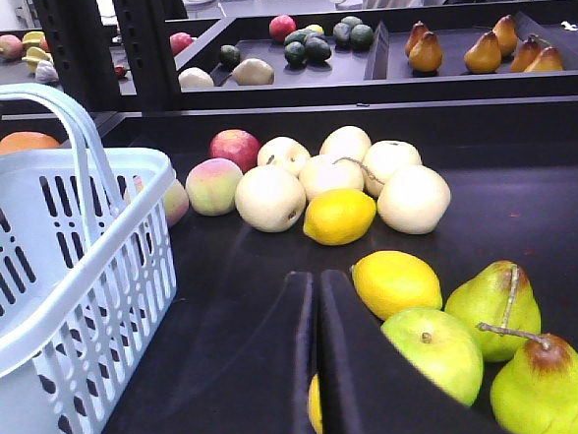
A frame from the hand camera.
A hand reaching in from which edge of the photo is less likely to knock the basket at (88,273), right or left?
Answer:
right
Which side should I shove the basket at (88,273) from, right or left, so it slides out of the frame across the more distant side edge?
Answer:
left
